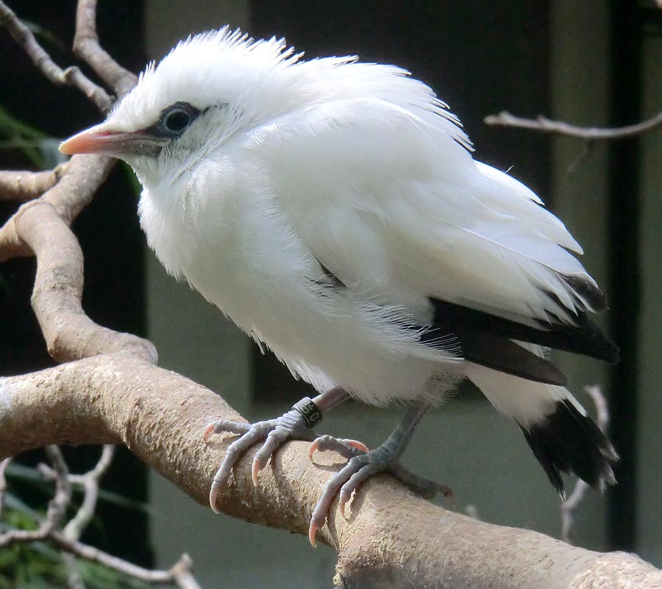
the white bird at column 356, row 248 to the spot at pixel column 507, row 288 dist (cm): 5
the spot at pixel column 286, row 503 to the spot at pixel column 290, row 233 straight line (cm): 9
the spot at pixel column 240, row 445 depth value (cm): 42
